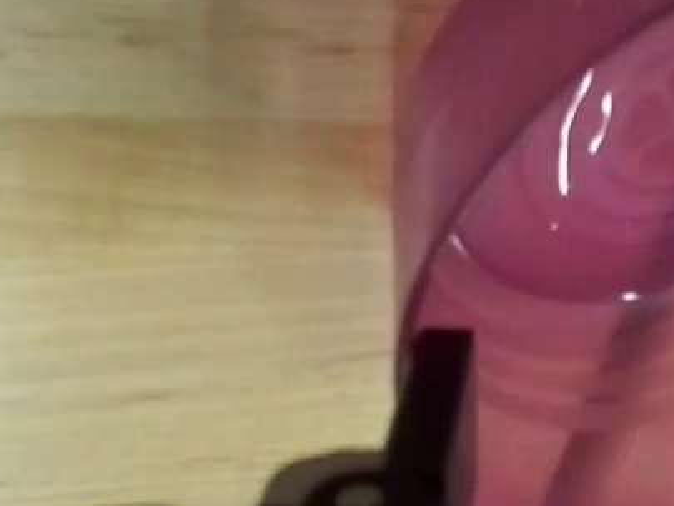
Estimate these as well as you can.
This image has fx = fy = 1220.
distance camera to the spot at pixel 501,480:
0.201 m
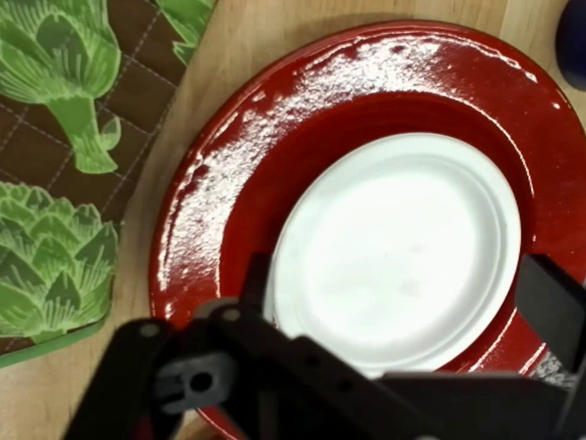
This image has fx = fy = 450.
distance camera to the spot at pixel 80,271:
0.200 m
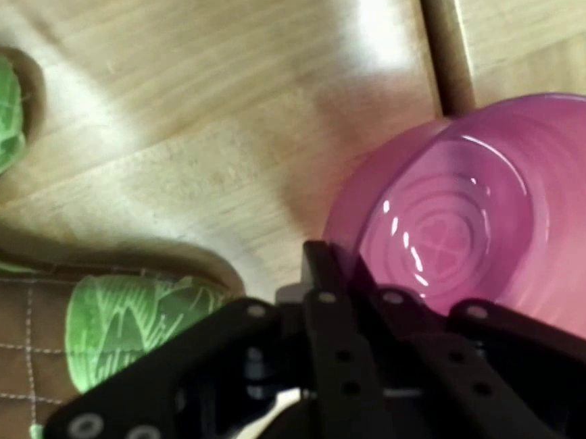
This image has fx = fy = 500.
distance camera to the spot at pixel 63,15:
0.154 m
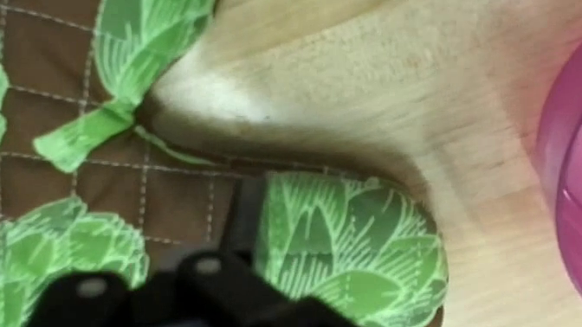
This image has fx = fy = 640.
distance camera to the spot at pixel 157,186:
0.191 m
